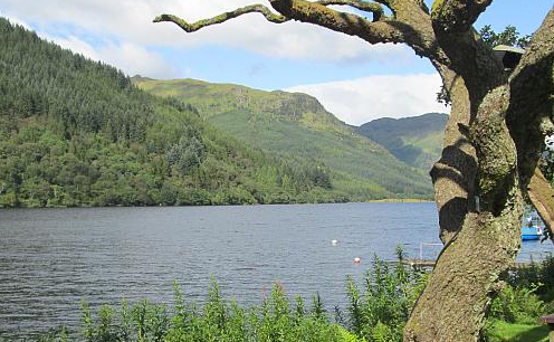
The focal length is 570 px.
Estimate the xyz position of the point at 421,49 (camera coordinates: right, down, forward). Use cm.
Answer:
(214, -179, 847)

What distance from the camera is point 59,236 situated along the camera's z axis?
7147cm

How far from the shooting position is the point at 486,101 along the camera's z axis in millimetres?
6206

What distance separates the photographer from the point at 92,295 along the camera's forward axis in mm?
32873

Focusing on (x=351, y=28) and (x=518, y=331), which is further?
(x=518, y=331)

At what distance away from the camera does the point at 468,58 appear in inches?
251

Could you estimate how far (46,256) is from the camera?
5149 cm

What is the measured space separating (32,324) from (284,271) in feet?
66.2

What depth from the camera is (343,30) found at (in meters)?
7.89

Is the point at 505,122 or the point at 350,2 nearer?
the point at 505,122

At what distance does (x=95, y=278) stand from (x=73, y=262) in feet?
32.9

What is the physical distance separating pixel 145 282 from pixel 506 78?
34.0 m

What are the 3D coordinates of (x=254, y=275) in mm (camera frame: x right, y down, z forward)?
(-1604, 7267, 40174)

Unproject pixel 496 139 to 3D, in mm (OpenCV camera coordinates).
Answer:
(2331, -340, 6123)

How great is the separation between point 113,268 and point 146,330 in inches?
1348

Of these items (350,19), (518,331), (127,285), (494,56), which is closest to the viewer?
(494,56)

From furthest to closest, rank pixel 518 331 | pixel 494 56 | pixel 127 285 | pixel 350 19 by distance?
1. pixel 127 285
2. pixel 518 331
3. pixel 350 19
4. pixel 494 56

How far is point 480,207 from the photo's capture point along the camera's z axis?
683 cm

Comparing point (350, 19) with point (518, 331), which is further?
point (518, 331)

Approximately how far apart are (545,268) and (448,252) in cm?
1151

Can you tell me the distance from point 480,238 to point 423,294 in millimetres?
1002

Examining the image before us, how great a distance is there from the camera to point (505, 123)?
255 inches

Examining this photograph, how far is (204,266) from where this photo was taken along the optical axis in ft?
150
